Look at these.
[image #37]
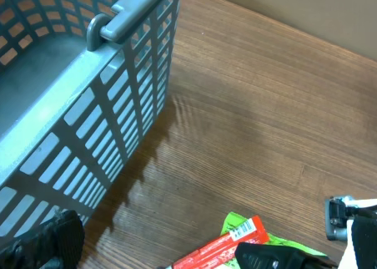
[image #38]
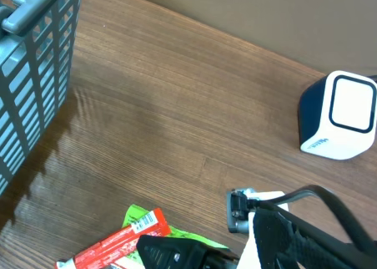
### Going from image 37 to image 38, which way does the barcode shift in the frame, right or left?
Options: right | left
left

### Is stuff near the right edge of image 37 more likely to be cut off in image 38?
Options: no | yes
no

